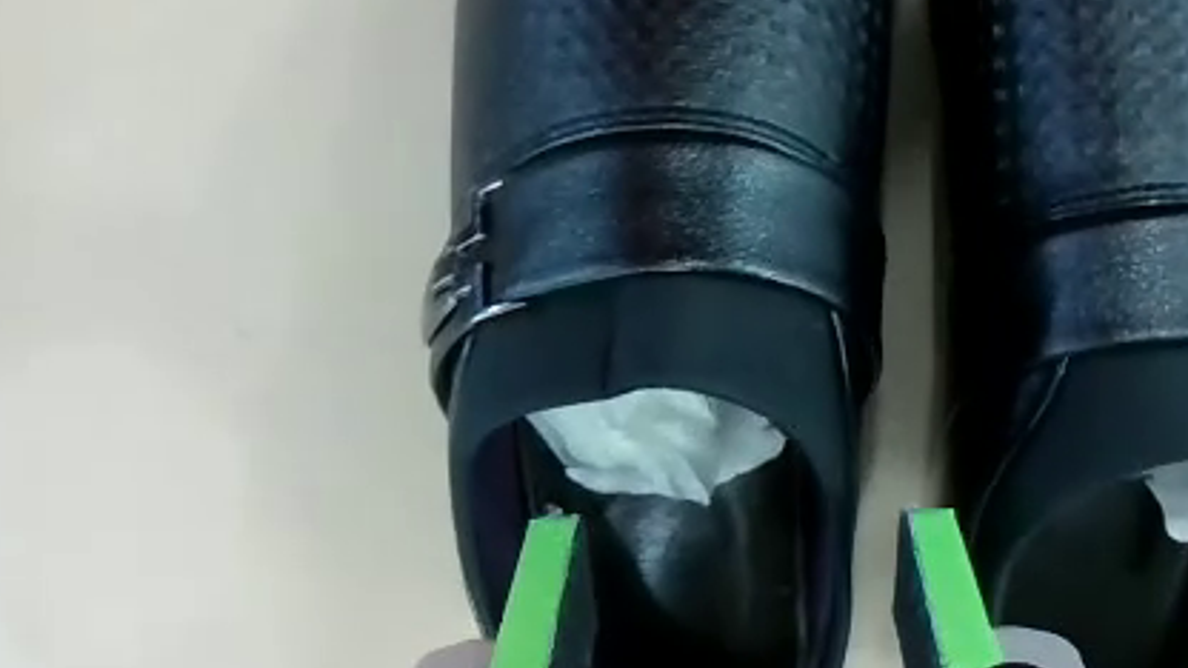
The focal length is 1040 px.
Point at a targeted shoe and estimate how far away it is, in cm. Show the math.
Pixel: (672, 1)
Opposite edges: (452, 216), (881, 231)
Size in the image = √((881 - 452)² + (231 - 216)²) = 429 px
Physical size ≈ 7.2 cm
Depth = focal length × physical size / size in the image = 1040 × 7.2 / 429 = 17.5 cm
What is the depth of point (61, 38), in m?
0.228
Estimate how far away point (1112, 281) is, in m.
0.153
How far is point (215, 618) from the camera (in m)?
0.277
